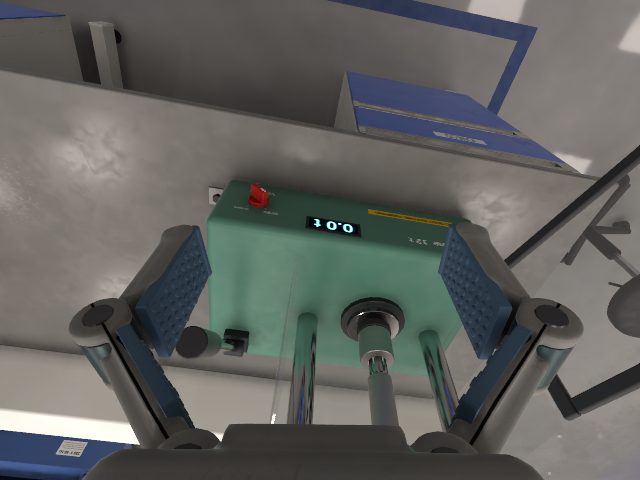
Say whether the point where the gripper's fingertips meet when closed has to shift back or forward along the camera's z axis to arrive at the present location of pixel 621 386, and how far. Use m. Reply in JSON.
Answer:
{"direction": "forward", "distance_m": 0.141}

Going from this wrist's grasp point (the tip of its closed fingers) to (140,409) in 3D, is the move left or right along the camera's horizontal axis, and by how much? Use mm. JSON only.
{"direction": "left", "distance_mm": 43}

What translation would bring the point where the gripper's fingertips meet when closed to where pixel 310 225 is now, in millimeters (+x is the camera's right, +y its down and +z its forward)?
(-14, -23, 317)

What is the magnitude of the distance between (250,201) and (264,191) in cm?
2.6

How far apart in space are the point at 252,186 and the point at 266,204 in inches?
1.26

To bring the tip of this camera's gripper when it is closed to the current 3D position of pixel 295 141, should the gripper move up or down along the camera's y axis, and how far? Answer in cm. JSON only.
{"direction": "up", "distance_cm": 15.0}

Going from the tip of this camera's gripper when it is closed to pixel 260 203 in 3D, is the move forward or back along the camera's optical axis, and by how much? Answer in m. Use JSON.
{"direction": "forward", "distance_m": 0.329}

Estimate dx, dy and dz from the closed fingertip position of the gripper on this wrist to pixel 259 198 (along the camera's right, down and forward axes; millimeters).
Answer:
(-86, -61, 329)

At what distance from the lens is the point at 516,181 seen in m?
0.52

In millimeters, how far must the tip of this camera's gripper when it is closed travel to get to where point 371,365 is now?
363

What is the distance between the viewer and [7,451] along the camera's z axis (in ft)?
3.19

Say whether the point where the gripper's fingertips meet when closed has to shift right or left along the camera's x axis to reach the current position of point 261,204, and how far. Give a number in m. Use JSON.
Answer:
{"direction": "left", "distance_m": 0.083}

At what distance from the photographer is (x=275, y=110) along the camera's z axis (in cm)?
129.2

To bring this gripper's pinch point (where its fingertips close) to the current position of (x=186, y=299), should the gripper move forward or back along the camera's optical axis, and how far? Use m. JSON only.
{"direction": "back", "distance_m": 0.017}

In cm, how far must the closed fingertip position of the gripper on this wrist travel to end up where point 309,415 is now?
33.1

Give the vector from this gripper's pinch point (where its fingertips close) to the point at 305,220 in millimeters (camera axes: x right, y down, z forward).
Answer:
(-22, -30, 328)

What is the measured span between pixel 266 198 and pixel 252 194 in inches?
1.02

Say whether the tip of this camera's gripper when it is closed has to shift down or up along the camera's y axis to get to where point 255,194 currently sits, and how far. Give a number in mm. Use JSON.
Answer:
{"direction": "up", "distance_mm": 67}

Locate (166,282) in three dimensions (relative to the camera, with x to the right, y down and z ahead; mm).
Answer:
(-49, 14, 106)

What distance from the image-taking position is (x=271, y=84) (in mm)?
1238
